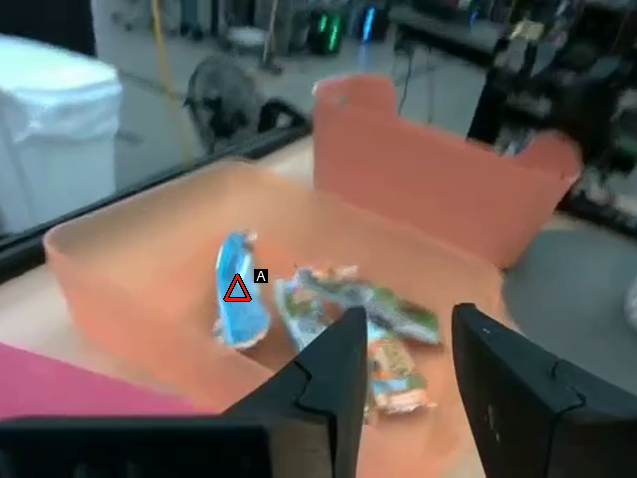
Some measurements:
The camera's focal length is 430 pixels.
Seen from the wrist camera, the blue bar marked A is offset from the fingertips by 4.1 in left.
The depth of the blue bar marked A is 12.1 in.
